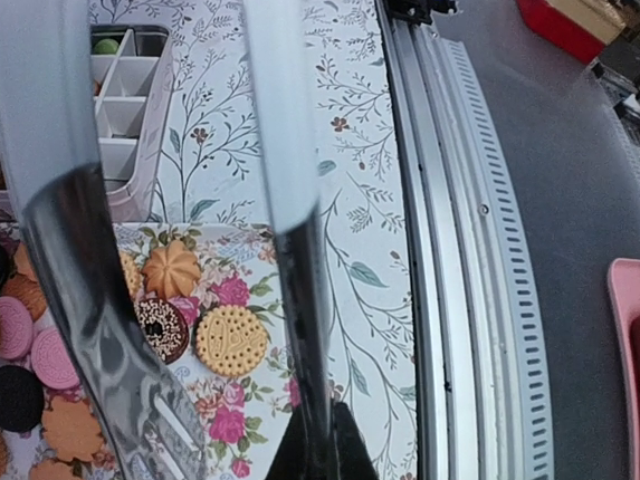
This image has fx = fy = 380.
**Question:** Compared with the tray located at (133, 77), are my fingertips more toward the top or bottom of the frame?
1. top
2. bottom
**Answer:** 2.

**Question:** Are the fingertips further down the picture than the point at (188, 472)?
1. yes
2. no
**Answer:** 2.

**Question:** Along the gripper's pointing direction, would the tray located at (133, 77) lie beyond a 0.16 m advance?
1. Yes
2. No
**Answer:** 1.

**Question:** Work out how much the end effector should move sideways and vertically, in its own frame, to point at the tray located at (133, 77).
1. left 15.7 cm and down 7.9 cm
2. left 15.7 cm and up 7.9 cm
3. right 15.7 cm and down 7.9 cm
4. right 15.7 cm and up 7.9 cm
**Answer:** 2.

